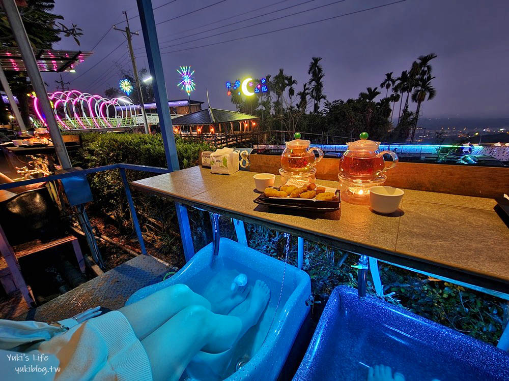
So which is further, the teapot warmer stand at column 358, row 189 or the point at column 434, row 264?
the teapot warmer stand at column 358, row 189
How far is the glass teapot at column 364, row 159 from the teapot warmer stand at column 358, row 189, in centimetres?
8.7 centimetres
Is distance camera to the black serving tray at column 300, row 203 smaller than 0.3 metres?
no
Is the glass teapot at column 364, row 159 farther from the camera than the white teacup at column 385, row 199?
yes
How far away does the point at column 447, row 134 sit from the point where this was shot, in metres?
0.786 metres
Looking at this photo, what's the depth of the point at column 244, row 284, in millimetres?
1005 millimetres
